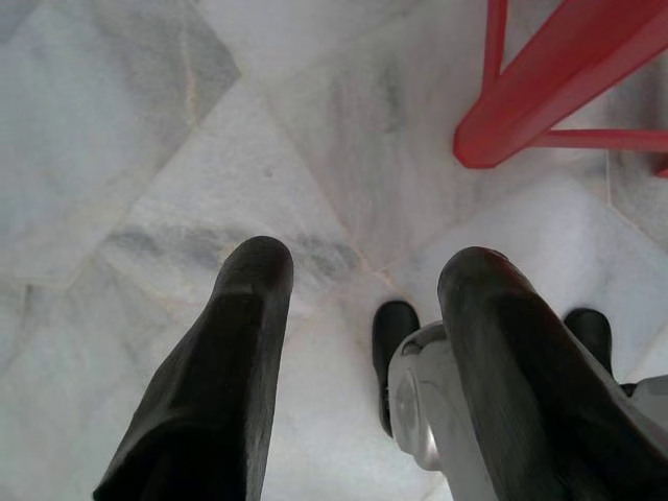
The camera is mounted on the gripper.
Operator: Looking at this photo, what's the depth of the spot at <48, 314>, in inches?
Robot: ~26.1 in
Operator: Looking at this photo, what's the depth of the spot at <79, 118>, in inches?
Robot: ~25.9 in
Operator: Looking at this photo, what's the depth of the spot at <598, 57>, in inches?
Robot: ~12.4 in
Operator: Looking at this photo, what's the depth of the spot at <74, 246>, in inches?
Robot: ~25.9 in
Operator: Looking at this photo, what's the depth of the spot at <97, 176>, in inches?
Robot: ~25.8 in
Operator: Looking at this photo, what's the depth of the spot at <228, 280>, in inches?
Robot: ~3.3 in
